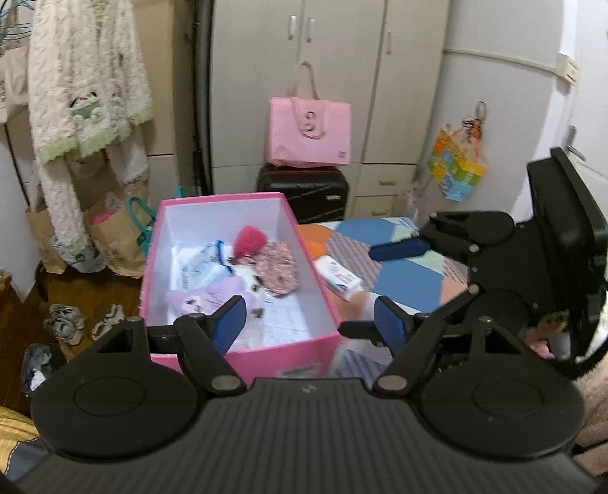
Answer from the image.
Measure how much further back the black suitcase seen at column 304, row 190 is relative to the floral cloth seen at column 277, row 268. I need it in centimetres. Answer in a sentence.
Relative to the camera, the black suitcase seen at column 304, row 190 is deeper than the floral cloth seen at column 277, row 268 by 63.5 cm.
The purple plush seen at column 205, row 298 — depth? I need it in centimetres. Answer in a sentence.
The estimated depth of the purple plush seen at column 205, row 298 from the camera is 31.1 cm.
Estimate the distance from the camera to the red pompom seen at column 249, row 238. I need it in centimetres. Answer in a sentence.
The distance between the camera and the red pompom seen at column 249, row 238 comes out to 46.7 cm.
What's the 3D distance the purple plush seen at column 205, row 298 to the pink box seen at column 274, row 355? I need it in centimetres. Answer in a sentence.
The pink box seen at column 274, row 355 lies at a distance from the purple plush seen at column 205, row 298 of about 11.4 cm.
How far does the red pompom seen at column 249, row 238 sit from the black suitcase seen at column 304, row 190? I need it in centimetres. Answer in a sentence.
A string stretched from the black suitcase seen at column 304, row 190 to the red pompom seen at column 249, row 238 would measure 61.1 cm.
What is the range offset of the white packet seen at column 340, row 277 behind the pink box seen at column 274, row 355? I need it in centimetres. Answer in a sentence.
Taking the pink box seen at column 274, row 355 as the reference, the white packet seen at column 340, row 277 is farther away by 20.0 cm.
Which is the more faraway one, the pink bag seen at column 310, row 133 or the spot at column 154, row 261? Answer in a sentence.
Measured from the camera, the farther of the pink bag seen at column 310, row 133 and the spot at column 154, row 261 is the pink bag seen at column 310, row 133.
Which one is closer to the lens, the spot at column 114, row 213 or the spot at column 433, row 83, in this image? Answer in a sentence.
Of the spot at column 114, row 213 and the spot at column 433, row 83, the lower depth value goes to the spot at column 114, row 213.
